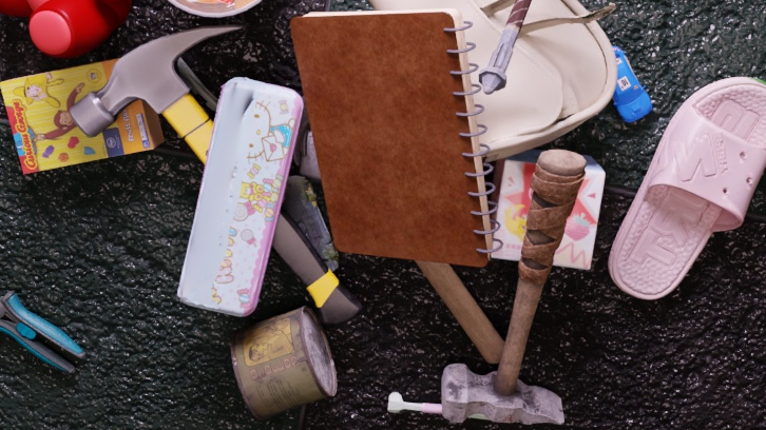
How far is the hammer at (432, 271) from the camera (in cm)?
92.5
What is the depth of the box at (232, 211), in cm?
86.6
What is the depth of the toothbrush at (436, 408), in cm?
97.3
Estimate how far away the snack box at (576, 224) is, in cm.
90.2
